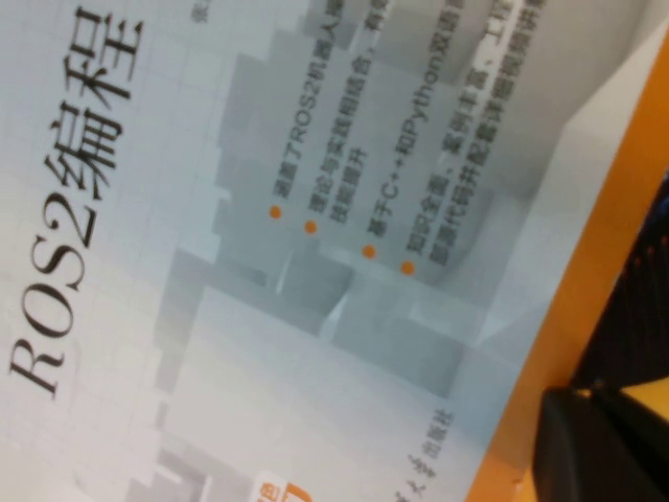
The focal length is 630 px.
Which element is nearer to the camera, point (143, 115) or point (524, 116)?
point (524, 116)

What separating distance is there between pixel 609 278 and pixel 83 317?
0.118 meters

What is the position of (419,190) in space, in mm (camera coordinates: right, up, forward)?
(17, 14, 123)

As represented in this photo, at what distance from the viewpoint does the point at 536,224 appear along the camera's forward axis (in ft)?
0.385

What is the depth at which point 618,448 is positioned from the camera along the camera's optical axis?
0.091 m

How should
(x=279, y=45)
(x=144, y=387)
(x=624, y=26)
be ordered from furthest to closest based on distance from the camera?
(x=144, y=387)
(x=279, y=45)
(x=624, y=26)

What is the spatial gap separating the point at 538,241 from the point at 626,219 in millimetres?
15

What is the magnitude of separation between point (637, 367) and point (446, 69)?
0.074m

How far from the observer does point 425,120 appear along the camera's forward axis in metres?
0.121

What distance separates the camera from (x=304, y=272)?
134 millimetres

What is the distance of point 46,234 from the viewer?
0.509 ft

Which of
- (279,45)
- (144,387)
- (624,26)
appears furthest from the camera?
(144,387)

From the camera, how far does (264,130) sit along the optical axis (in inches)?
5.19

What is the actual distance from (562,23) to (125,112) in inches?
3.61

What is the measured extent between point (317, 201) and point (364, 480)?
6.1cm

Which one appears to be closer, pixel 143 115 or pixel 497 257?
pixel 497 257

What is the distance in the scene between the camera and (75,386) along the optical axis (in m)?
0.160

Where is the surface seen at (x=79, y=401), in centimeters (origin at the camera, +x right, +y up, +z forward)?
(-6.3, -3.4, 16.0)

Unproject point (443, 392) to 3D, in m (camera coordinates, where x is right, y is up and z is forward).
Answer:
(0.023, -0.026, 0.128)

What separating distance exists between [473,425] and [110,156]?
9.9 cm

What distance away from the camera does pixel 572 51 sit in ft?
0.364

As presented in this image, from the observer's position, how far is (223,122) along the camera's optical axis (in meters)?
0.135
